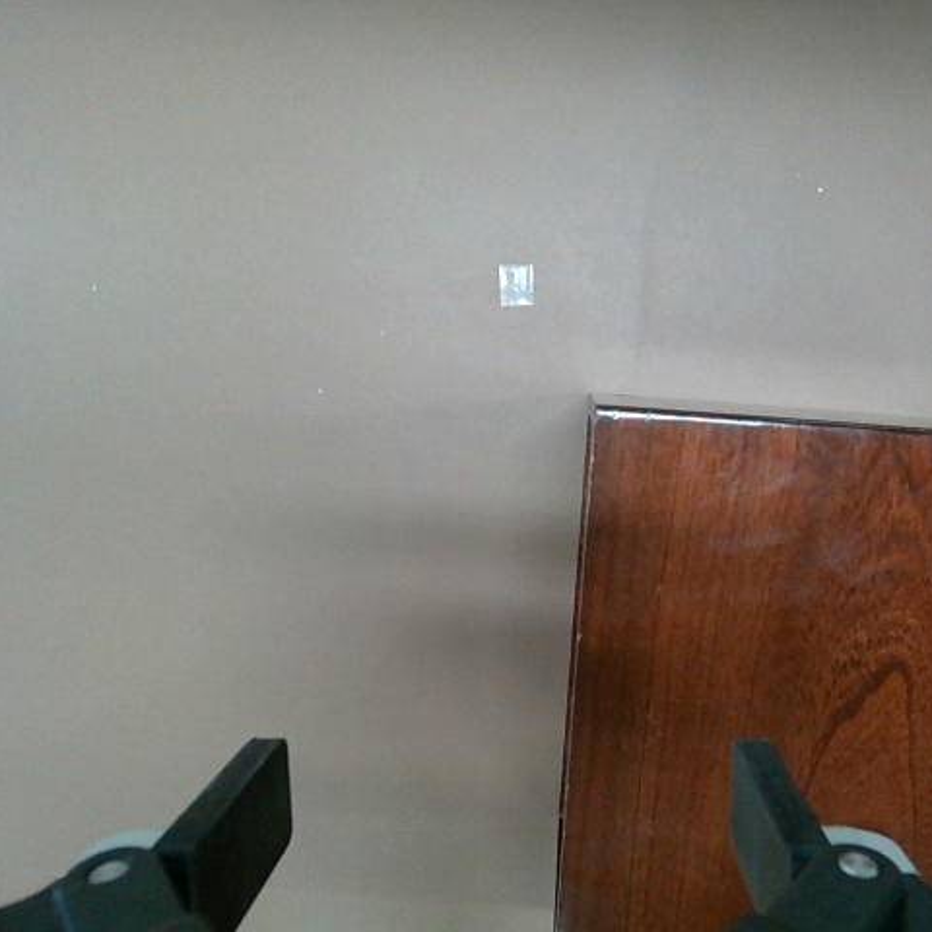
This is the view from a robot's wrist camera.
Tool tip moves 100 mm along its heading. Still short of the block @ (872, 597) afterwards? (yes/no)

Yes.

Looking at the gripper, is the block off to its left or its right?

Right.

